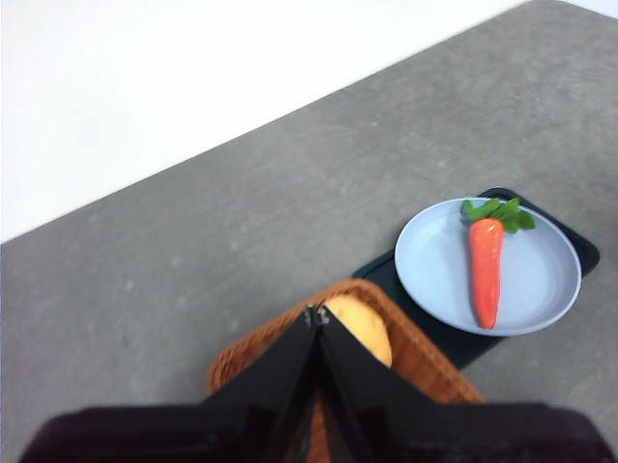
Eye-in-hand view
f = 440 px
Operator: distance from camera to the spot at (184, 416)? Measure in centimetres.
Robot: 5.5 centimetres.
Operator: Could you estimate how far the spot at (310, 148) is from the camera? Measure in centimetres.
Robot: 73.5 centimetres.
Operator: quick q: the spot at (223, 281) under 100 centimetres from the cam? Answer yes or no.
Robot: Yes.
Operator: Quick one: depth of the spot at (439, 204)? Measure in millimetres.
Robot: 573 millimetres.
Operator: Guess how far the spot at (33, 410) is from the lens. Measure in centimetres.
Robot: 48.2 centimetres.
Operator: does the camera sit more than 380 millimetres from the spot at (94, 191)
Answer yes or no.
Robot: Yes.
